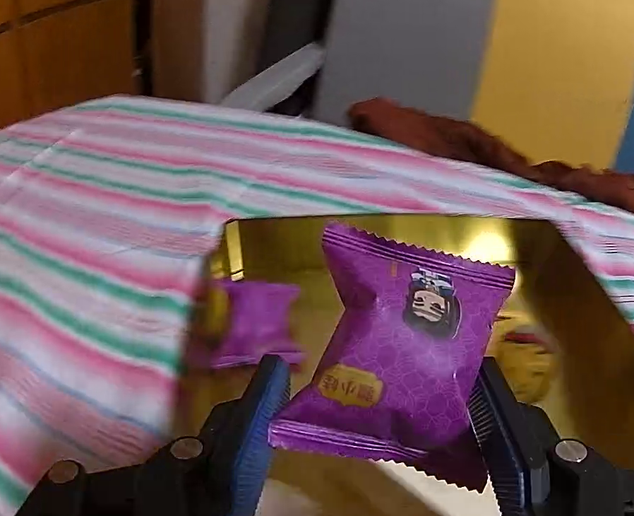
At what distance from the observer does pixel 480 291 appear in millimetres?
102

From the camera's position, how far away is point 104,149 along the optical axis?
504 mm

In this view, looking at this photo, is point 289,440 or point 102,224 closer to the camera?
point 289,440

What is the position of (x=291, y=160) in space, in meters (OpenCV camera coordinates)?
(-0.030, -0.110, 0.486)

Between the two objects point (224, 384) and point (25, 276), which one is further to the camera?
point (25, 276)

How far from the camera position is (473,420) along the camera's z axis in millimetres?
96

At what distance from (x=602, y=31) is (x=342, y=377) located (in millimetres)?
1037

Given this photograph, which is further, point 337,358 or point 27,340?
point 27,340

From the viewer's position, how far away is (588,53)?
75.8 centimetres

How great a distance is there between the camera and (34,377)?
0.818 ft

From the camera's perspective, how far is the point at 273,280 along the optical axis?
0.34m

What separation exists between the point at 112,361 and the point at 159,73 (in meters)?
1.04

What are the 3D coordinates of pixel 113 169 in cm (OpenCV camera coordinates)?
(-24.1, -10.0, 46.4)

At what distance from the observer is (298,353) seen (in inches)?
10.87

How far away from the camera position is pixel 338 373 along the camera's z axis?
0.324 ft

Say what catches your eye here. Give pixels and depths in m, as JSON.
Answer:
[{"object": "gold tray", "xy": [613, 322], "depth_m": 0.250}, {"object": "purple packet", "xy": [402, 365], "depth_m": 0.097}]

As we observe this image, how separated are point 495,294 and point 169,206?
366 millimetres

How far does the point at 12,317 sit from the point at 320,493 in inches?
10.67
